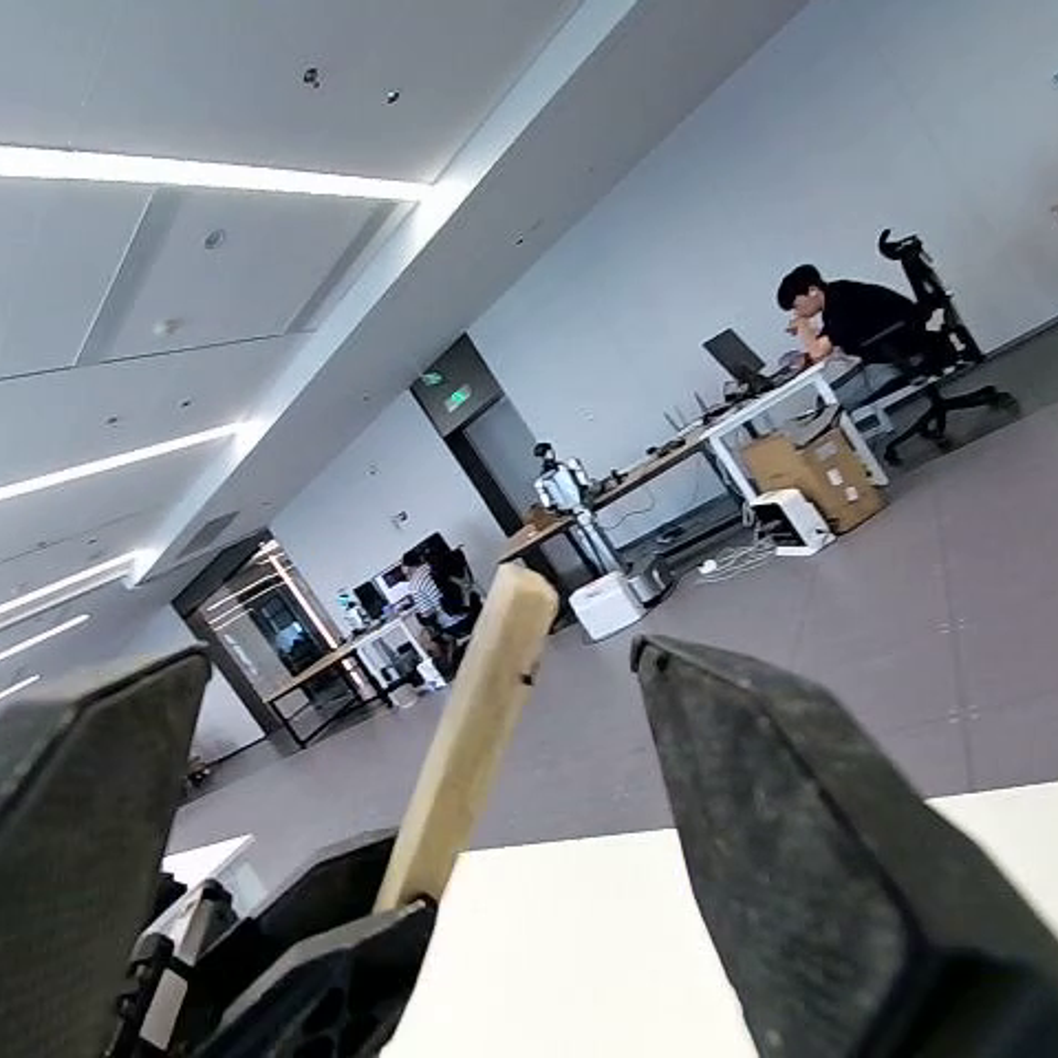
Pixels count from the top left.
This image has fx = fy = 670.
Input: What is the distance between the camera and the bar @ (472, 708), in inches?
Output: 7.0 inches
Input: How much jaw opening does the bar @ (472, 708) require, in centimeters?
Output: 1.9 centimeters
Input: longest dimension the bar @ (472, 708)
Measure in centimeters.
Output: 9.9 centimeters
